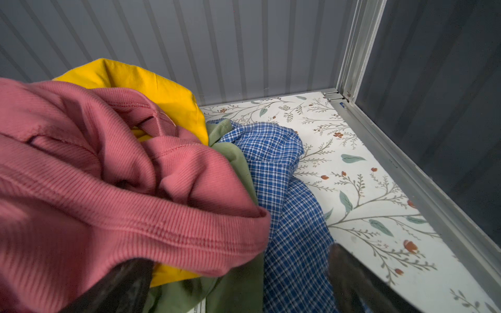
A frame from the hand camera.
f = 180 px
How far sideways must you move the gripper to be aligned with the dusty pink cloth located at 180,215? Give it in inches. 1.2 in to the left
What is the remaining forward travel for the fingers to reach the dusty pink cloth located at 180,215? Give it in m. roughly 0.007 m
